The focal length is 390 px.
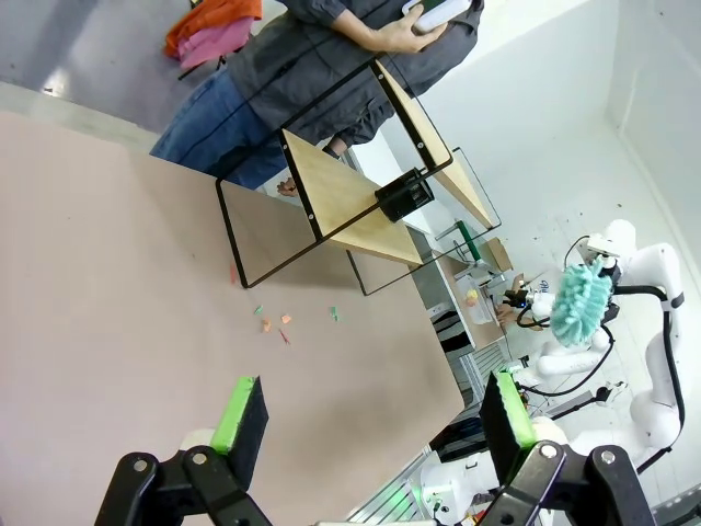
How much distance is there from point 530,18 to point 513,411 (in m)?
2.204

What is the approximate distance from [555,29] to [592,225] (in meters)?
1.392

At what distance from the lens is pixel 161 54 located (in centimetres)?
174.2

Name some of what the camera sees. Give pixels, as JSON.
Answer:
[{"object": "black cylinder", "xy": [403, 196]}]

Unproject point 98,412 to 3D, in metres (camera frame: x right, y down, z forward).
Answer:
(-0.265, 0.131, 0.328)

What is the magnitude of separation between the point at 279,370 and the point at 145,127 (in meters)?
1.369

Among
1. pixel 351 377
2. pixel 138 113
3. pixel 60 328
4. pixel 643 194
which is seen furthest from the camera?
pixel 643 194

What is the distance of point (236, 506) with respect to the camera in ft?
0.253

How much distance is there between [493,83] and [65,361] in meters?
2.303

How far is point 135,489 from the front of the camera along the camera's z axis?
0.247 ft

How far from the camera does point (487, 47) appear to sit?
5.643ft

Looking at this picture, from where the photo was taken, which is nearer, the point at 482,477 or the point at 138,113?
the point at 482,477

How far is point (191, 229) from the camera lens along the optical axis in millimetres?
584

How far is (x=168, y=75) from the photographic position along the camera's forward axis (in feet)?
5.639

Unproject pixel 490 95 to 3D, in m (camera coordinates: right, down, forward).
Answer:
(0.768, -1.096, 2.050)

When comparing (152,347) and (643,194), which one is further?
(643,194)

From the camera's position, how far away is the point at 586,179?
253.5cm

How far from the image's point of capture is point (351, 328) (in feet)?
2.877
